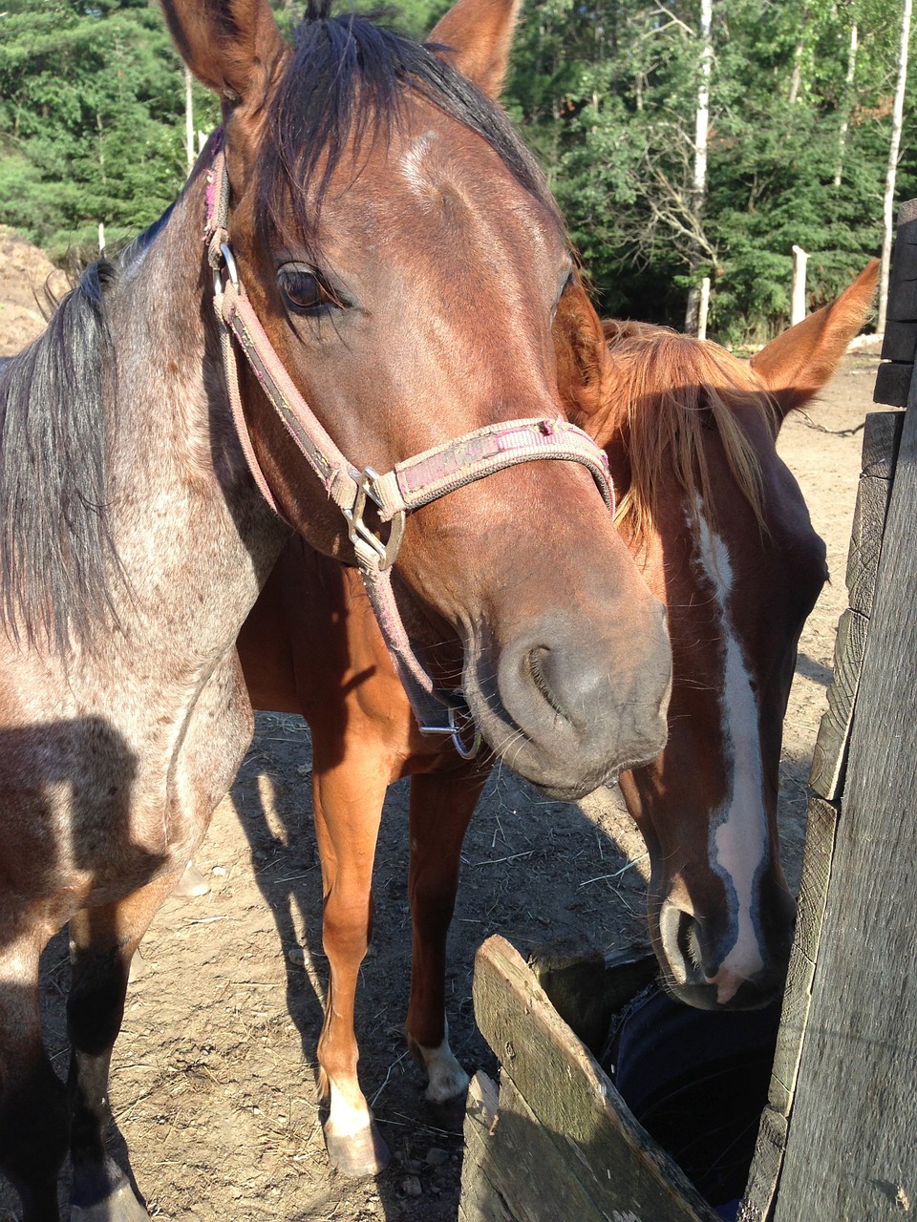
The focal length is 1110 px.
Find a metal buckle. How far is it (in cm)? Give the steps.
Pixel: (365, 531)
Edge pixels: (356, 472), (387, 567)
Span in pixels = √((387 − 356)² + (567 − 472)²) = 100 px
True span ≈ 7.5 cm
Distance from the camera = focal length × true span ÷ span in pixels = 1110 × 7.5 ÷ 100 = 83.2 cm
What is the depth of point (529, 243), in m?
0.832
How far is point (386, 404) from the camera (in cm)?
80.5
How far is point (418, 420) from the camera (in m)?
0.791
